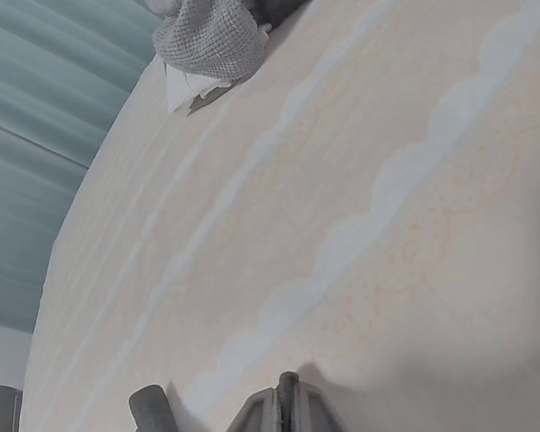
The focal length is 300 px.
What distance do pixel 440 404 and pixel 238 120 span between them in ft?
0.587

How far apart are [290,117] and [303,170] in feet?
0.125

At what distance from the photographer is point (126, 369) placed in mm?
179

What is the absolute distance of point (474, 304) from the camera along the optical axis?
61 millimetres

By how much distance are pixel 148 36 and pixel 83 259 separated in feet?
3.838

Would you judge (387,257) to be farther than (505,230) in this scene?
Yes

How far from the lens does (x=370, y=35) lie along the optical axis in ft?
0.422

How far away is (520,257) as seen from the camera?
5.7 centimetres

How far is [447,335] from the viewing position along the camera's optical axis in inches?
2.47

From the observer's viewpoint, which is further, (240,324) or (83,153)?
(83,153)

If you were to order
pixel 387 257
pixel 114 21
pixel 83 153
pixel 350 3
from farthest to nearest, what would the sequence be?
pixel 83 153, pixel 114 21, pixel 350 3, pixel 387 257

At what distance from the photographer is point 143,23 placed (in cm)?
117.1

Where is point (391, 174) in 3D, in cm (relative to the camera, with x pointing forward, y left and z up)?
(9.2, -3.9, 1.4)

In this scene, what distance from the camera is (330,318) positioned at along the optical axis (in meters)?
0.088

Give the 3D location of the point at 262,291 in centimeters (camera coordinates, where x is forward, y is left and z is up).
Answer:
(11.3, 0.3, -2.9)

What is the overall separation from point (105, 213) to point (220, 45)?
350mm

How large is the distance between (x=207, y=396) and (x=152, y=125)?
0.388 metres

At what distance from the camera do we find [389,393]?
6.6 cm

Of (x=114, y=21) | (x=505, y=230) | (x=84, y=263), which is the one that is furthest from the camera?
(x=114, y=21)

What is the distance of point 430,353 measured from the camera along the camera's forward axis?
6.4 centimetres

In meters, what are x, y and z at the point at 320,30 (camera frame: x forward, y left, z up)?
(0.165, -0.029, 0.111)

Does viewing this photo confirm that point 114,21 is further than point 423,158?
Yes

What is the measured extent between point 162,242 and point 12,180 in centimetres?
177.3
